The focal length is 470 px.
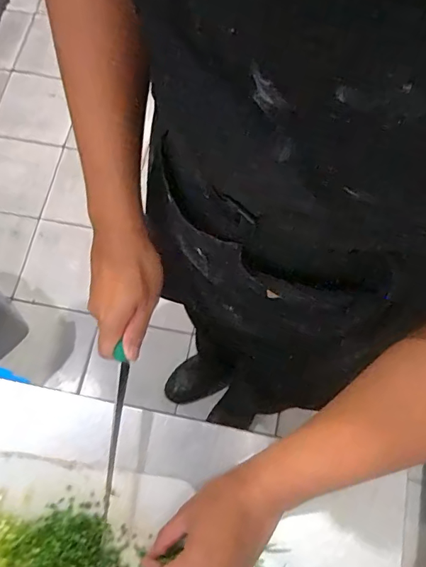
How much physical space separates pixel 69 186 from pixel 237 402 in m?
0.971

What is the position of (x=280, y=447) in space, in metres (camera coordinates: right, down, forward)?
(0.061, 0.156, 0.424)

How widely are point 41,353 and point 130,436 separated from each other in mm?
942

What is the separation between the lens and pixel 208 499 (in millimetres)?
435

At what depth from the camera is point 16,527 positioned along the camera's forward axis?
0.464 metres

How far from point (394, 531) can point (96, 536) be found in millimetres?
323

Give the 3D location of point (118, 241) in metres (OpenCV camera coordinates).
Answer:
(-0.096, -0.038, 0.469)

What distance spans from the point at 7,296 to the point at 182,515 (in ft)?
4.024

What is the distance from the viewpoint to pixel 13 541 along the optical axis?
0.457 meters

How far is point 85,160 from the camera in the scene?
45.4cm

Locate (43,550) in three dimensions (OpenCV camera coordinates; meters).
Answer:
(-0.181, 0.286, 0.456)

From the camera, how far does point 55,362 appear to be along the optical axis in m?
1.378

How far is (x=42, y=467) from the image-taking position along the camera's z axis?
0.501 meters

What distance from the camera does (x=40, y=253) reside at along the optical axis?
153.8 centimetres

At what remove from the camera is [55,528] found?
46.8 centimetres

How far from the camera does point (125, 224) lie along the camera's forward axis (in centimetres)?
46.8
